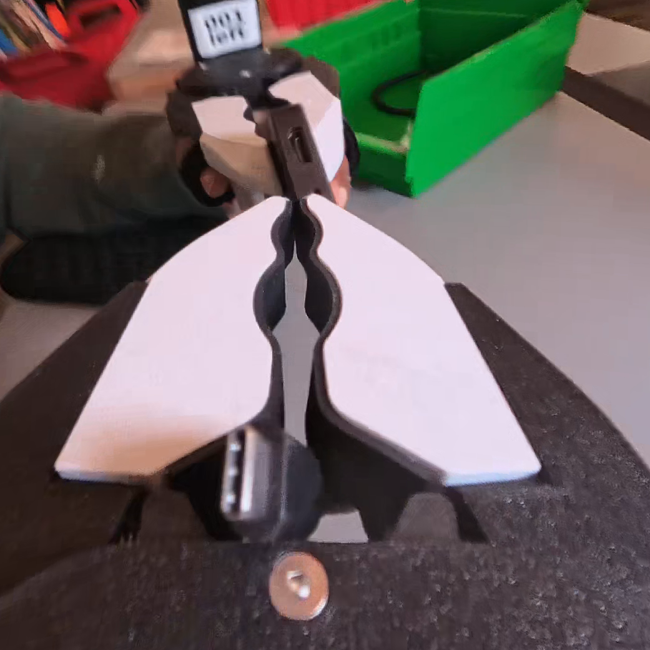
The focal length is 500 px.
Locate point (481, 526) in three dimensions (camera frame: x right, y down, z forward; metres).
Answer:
(0.018, 0.022, 0.065)

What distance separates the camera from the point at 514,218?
0.384m

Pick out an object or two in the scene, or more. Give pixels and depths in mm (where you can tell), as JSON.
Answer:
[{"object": "green bin", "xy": [497, 76], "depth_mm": 404}, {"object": "silver-and-black HDMI plug", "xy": [251, 484], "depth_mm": 72}, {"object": "switch", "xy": [300, 153], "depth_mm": 180}, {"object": "black cable", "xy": [391, 92]}]

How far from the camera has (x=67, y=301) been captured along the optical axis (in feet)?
1.208

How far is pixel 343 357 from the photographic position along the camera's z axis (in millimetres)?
83

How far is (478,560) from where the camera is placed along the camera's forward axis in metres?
0.058

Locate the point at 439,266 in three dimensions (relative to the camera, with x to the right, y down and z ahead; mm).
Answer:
(80, -46, 354)

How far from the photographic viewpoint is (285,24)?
0.782 metres

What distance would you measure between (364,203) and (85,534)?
1.278 feet

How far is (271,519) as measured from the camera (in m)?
0.072

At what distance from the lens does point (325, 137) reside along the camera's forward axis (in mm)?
203

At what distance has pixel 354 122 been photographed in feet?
1.751
